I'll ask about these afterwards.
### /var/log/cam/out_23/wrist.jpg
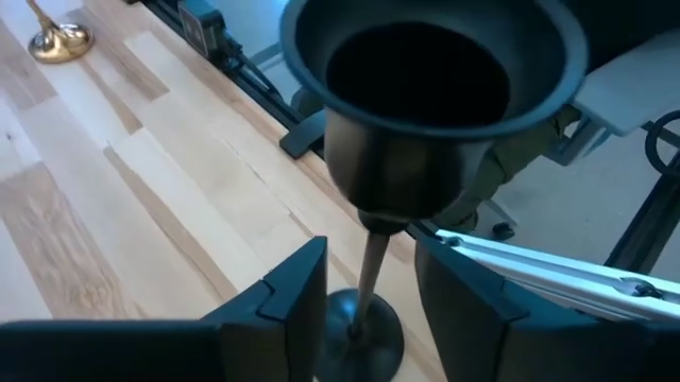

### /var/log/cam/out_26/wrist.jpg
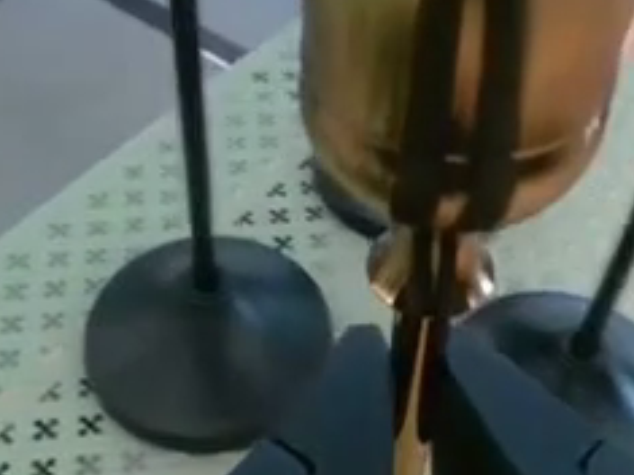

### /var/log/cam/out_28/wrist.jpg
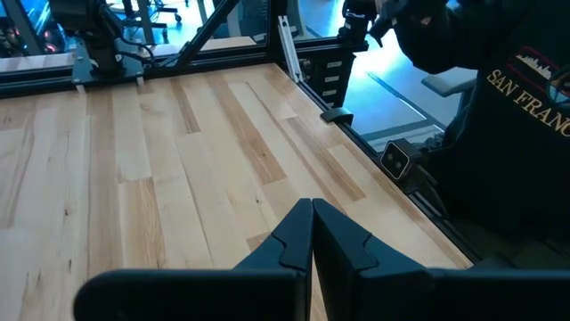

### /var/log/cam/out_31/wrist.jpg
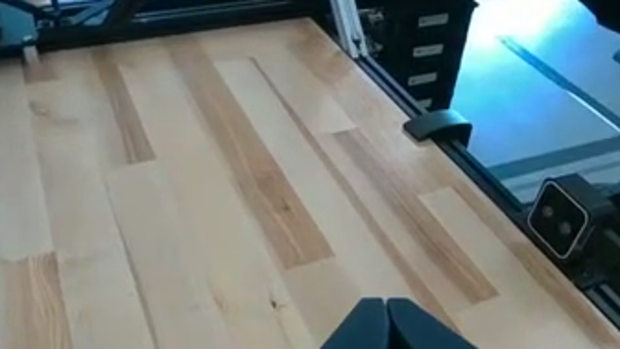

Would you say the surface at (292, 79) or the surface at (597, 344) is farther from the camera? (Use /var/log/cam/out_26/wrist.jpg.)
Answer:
The surface at (292, 79) is more distant.
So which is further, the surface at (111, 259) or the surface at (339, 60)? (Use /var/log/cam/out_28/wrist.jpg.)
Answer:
That's the surface at (339, 60).
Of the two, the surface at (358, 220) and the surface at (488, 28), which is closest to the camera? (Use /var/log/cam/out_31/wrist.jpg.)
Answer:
I'd say the surface at (358, 220).
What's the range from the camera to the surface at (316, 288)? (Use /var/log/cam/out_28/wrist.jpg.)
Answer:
Approximately 0.305 meters.
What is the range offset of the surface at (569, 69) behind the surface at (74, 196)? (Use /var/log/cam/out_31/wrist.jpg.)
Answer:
Roughly 2.142 meters.
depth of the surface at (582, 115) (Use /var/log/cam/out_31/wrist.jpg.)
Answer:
The camera is 2.292 meters from the surface at (582, 115).
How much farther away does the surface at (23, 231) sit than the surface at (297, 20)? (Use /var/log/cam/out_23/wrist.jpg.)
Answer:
Around 0.210 meters deeper.
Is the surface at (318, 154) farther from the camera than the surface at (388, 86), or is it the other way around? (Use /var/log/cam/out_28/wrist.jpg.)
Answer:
The surface at (388, 86), by depth.
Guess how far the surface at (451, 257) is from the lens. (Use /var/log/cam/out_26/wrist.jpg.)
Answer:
The depth is 0.093 meters.
